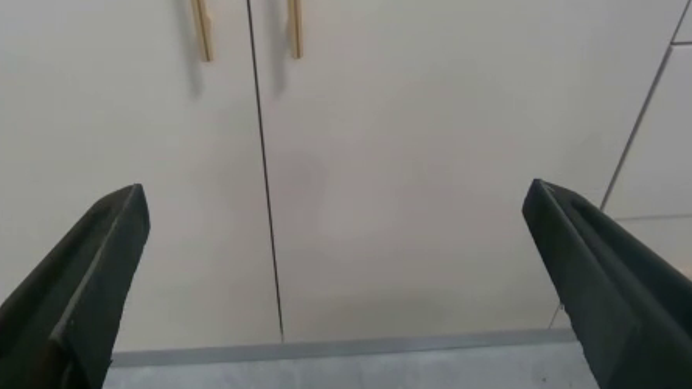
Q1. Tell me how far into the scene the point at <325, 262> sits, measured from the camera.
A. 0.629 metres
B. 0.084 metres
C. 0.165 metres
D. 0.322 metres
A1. A. 0.629 metres

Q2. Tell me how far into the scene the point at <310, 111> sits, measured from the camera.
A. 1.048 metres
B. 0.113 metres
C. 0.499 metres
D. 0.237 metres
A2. C. 0.499 metres

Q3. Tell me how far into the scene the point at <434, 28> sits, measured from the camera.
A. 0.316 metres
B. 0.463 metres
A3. B. 0.463 metres

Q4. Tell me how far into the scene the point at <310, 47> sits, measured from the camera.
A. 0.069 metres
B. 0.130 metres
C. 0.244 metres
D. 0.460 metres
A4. D. 0.460 metres

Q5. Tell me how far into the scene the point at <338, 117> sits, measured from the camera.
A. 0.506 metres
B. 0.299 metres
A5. A. 0.506 metres

